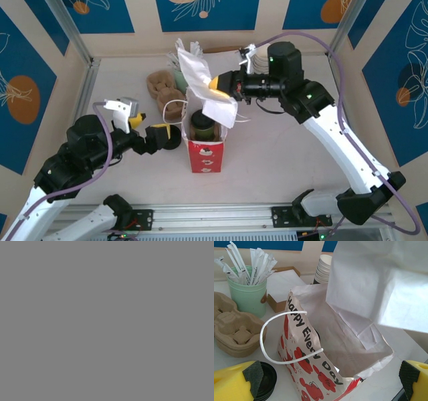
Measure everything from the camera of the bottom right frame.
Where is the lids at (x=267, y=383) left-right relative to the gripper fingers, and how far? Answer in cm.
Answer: 15.4 cm left
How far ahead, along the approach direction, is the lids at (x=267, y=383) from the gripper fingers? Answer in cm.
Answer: about 16.9 cm
